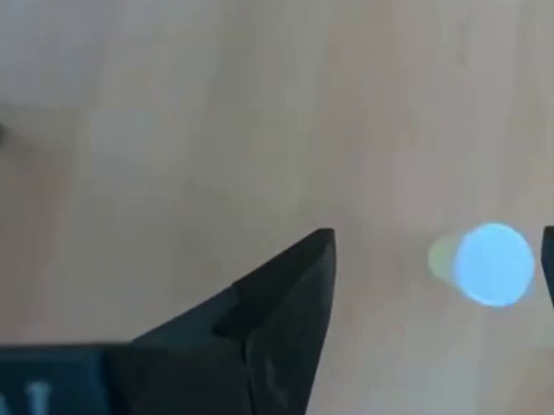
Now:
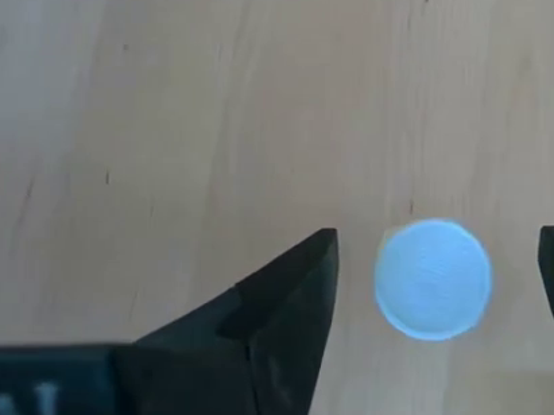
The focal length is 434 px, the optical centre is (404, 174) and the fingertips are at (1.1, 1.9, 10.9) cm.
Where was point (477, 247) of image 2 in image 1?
[525, 244]
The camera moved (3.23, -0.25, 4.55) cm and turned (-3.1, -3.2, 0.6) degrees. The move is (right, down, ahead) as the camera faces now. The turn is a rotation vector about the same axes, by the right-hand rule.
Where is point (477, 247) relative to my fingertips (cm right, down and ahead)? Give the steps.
Same point in image 1: (525, 244)
Lens distortion: small
Corrected for the turn = (525, 244) rotated by (3.1, 3.2, -0.6) degrees = (551, 220)
Disparity in x = 551 − 477 = 74 px
Pixels from centre = 551 − 404 = 147 px
Depth = (focal length × move right − pixels from centre × move ahead) / disparity = (434 × 3.23 − 147 × 4.55) / 74 = (1401.82 − 668.85) / 74 = 732.97 / 74 = 9.9 cm
Right of the camera = (x − centre x) × depth / focal length = (477 − 404) × 9.9 / 434 = 1.7 cm
Down from the camera = (y − centre y) × depth / focal length = (247 − 174) × 9.9 / 434 = 1.7 cm
Offset = (right, down, depth) − fingertips = (1.7, 1.7, 9.9) − (1.1, 1.9, 10.9) = (0.6, -0.2, -1.0) cm
If I closed now, would that point be between the fingertips? yes
